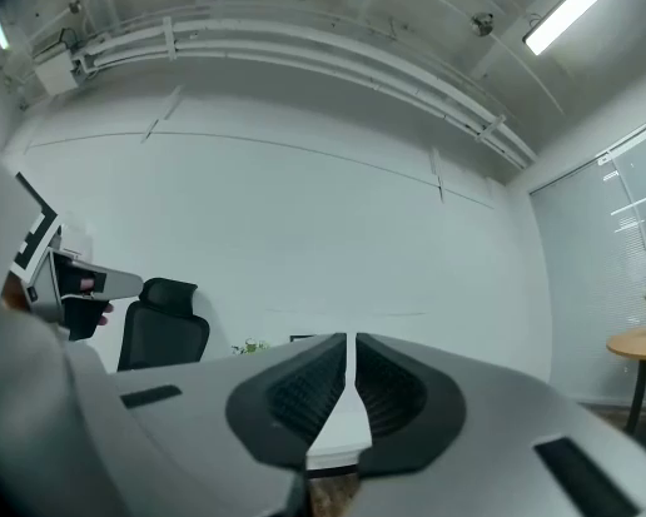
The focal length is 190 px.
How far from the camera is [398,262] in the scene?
119.5 cm

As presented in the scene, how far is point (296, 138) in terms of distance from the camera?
4.092 ft

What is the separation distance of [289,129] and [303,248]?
95.5cm

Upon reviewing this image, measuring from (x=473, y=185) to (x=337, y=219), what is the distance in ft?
5.578

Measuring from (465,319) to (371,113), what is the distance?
2058 millimetres

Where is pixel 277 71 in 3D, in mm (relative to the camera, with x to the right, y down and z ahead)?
(-537, -1867, 1403)

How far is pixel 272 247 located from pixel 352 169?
801 millimetres

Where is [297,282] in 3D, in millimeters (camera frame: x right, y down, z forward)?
(-143, 132, 1054)

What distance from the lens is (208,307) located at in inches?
37.06

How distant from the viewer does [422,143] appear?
5.148ft

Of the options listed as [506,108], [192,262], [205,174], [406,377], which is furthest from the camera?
[506,108]

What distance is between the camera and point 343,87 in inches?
60.06

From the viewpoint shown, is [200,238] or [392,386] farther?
[200,238]

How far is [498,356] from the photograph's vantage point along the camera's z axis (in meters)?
1.189

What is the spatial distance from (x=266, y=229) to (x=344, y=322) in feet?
2.280

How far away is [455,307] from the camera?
1206mm

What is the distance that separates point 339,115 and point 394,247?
1.267 metres

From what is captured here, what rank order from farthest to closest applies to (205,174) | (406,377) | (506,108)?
(506,108), (205,174), (406,377)

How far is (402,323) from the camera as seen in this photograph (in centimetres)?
111.0

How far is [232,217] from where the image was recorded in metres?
1.058

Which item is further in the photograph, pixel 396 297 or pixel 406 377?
pixel 396 297

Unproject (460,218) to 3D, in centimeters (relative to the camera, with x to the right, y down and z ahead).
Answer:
(122.9, -34.6, 141.0)

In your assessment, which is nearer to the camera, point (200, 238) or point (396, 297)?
point (200, 238)
